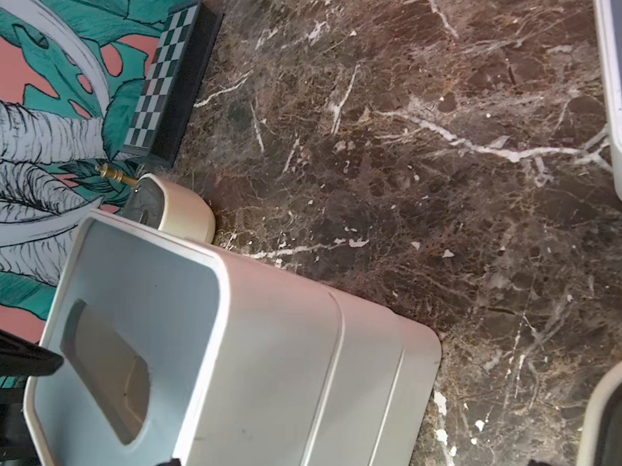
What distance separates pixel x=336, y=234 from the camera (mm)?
Its depth is about 339 mm.
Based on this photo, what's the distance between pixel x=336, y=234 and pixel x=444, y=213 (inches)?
Close to 4.2 in.
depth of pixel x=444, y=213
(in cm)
It's roughly 26.9 cm from the lens.
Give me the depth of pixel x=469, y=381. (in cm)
The depth is 22.1 cm.
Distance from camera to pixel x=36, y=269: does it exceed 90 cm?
nope
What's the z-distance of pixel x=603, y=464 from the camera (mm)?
I'd say 117 mm.
